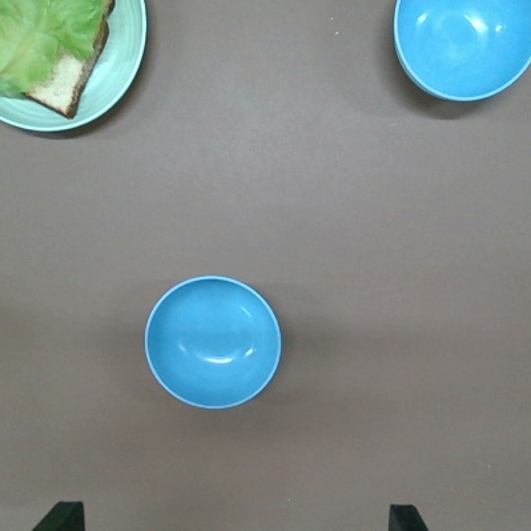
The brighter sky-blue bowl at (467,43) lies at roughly 49.6 cm from the camera.
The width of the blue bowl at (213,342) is 13.7 cm.
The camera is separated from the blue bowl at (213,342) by 55.0 cm.
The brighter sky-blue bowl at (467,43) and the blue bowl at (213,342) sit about 39.0 cm from each other.
